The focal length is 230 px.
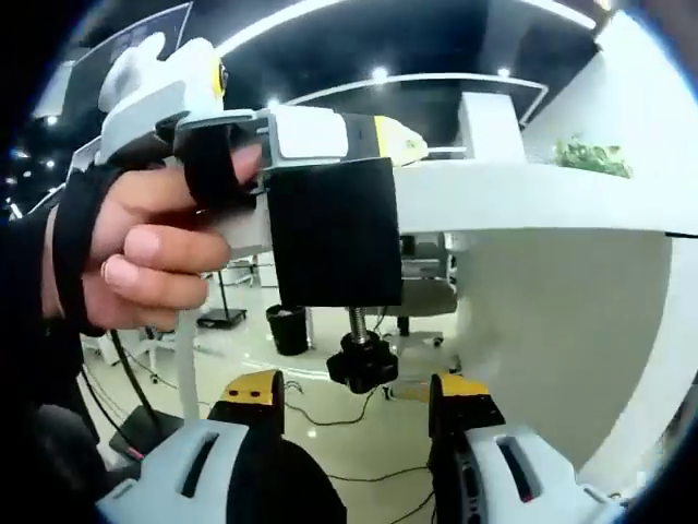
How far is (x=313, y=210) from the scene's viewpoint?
0.081 m

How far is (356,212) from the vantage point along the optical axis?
7.9 cm

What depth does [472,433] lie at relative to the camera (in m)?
0.050

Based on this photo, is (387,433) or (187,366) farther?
(387,433)

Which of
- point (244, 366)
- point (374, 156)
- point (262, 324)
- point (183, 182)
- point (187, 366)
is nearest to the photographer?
point (183, 182)

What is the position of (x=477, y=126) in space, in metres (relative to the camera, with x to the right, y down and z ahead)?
(1.527, -1.765, 2.314)

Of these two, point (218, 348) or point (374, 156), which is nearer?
point (374, 156)

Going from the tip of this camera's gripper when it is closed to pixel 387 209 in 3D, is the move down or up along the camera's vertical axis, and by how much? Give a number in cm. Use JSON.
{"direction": "up", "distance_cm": 7.4}

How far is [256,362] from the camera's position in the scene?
1214 mm

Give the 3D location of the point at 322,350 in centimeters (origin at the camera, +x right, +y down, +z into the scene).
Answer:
(-22.8, 55.4, 137.4)

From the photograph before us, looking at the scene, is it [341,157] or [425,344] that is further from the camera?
[425,344]

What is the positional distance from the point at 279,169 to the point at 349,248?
1.57 inches

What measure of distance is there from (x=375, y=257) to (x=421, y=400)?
1.017 m

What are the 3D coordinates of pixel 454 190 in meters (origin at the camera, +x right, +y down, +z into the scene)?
(0.033, -0.025, 0.072)

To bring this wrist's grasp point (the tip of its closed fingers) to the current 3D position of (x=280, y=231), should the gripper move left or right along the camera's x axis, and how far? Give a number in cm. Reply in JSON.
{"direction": "left", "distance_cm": 4.1}

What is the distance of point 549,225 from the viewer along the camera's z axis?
0.208 feet

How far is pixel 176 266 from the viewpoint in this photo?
7.2 centimetres

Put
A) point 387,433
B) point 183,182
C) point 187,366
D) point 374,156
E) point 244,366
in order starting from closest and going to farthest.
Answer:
point 183,182 < point 374,156 < point 187,366 < point 387,433 < point 244,366

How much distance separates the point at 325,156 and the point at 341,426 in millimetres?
950

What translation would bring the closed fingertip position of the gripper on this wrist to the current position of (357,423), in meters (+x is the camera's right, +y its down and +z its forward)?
(-0.017, 0.577, 0.630)

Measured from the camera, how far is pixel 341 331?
1.634 m

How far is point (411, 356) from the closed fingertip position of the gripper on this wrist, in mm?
1147

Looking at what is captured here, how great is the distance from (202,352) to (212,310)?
2.658 ft

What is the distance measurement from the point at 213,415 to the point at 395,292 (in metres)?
0.081

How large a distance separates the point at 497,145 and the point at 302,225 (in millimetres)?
3182

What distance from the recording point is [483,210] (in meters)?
0.071

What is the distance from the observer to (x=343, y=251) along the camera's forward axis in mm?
82
